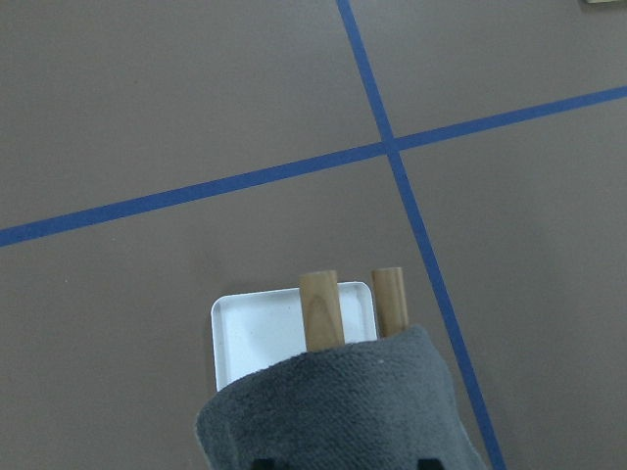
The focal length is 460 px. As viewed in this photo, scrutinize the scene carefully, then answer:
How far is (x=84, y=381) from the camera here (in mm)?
263

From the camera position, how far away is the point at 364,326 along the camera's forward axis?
0.308m

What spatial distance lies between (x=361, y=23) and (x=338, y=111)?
0.076 m

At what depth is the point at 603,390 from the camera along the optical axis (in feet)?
1.145

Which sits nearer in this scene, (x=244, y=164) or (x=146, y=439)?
(x=146, y=439)

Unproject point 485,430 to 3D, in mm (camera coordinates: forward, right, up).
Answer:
(319, 120, -135)

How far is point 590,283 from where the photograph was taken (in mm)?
362

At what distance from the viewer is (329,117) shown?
33.0cm

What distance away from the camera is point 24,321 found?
0.260 meters

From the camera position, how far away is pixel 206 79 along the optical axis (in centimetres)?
31.1

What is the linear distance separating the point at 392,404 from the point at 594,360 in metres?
0.275

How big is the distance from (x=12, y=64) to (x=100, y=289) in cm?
15.2

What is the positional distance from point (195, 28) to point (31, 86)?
0.366ft

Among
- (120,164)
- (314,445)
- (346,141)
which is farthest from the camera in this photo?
(346,141)

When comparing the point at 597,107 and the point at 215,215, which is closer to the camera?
the point at 215,215

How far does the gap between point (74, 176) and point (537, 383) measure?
348 millimetres

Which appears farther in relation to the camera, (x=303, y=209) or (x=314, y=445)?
(x=303, y=209)

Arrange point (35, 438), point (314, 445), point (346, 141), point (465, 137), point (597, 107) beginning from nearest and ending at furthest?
point (314, 445) < point (35, 438) < point (346, 141) < point (465, 137) < point (597, 107)

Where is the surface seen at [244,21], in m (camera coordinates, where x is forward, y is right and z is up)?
(0.326, -0.050, 0.155)

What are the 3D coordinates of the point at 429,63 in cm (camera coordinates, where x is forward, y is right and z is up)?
(35.9, 9.1, 13.8)

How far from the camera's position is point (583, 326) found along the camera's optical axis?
35.4 cm

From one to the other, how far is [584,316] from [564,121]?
16.2 centimetres

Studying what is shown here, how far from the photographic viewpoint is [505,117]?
0.368m
